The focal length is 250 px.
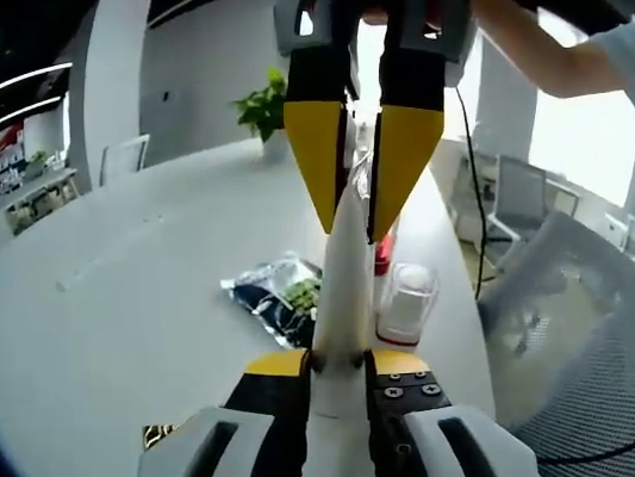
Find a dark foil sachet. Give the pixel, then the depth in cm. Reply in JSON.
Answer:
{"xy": [276, 290], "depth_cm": 28.8}

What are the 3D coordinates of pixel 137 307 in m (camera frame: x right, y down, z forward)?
(-0.221, 0.082, 0.243)

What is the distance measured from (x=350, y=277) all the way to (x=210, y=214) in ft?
1.528

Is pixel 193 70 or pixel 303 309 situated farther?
pixel 193 70

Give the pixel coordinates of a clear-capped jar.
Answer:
(405, 302)

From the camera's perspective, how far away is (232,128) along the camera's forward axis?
90.12 inches

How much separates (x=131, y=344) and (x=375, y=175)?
0.279 metres

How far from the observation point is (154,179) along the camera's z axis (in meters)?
0.739

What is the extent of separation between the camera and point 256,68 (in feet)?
6.509

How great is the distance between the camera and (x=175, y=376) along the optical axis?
0.177 m

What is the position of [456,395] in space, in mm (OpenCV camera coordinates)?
(124, 141, 169)

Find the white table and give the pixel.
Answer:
(113,307)

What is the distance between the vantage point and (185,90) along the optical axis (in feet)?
6.969

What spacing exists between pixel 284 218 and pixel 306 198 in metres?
0.123

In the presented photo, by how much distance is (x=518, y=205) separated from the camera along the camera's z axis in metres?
1.095

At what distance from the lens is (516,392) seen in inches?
6.39

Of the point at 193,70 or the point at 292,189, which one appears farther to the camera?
the point at 193,70

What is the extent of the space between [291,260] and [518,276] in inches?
11.85

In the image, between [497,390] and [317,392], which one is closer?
[317,392]

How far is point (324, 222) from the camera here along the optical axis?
87 millimetres
